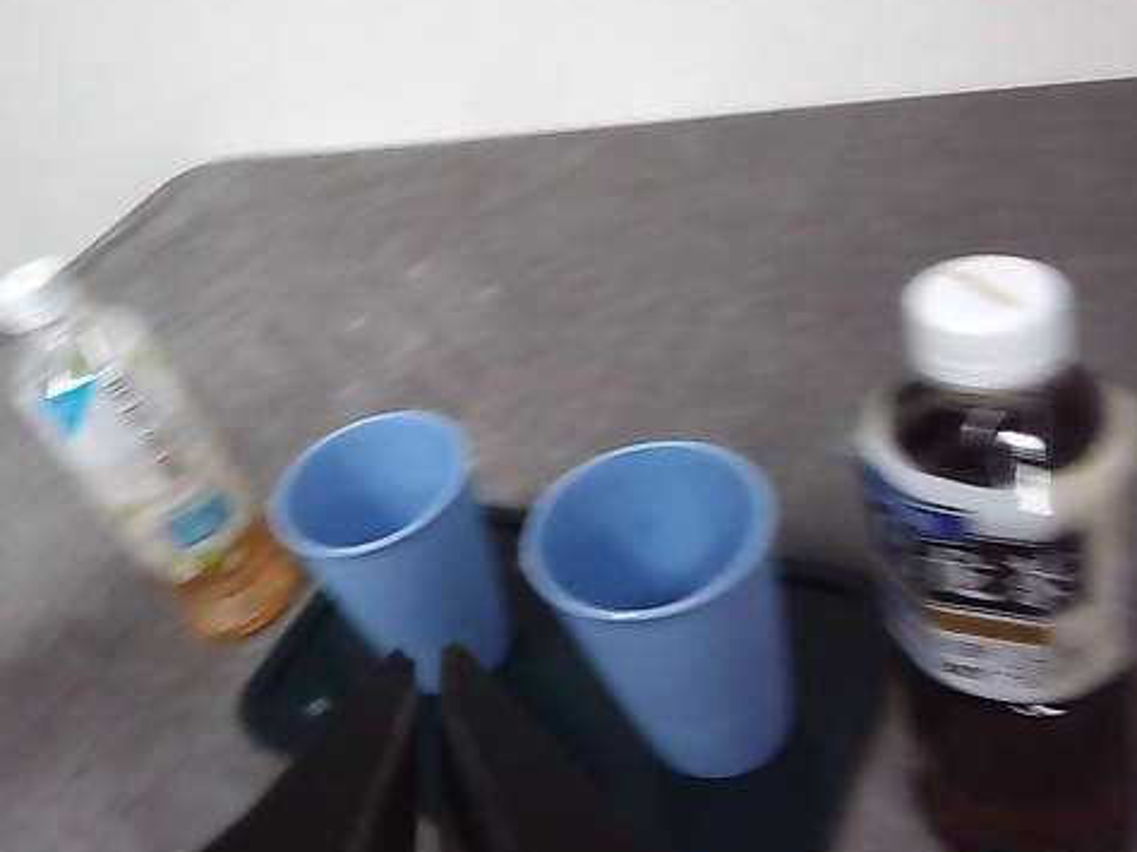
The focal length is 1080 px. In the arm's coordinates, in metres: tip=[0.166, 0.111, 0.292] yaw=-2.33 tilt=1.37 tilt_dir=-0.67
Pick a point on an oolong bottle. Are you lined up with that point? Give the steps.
Oolong bottle: pixel (996, 560)
Spot straight below the gripper: below the image
Offset right in the image ~ 0.095 m
Offset up in the image ~ 0.102 m
Image right, in the arm's axes = (cos(yaw), sin(yaw)) = (cos(-2.33), sin(-2.33)) = (-0.688, -0.725)
Image up, in the arm's axes = (-sin(yaw), cos(yaw)) = (0.725, -0.688)
Move = offset right * image right + offset up * image up = 0.095 * (-0.688, -0.725) + 0.102 * (0.725, -0.688) = (0.009, -0.139) m
New position = tip + move = (0.166, 0.111) + (0.009, -0.139) = (0.175, -0.028) m
Length of the move = sqrt(0.009**2 + (-0.139)**2) = 0.139 m
Lined up (within 0.02 m)? 0.139 >= 0.02, so no
